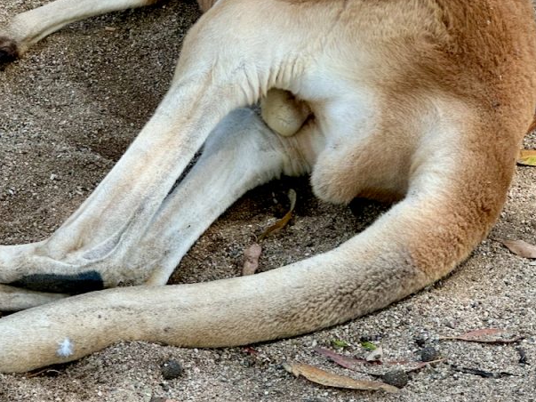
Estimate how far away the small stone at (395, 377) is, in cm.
264.6
